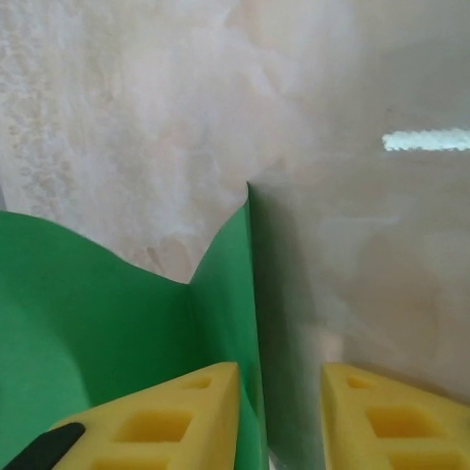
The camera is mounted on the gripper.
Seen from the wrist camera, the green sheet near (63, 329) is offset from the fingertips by 5.2 cm left.
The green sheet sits 9.6 cm from the camera.
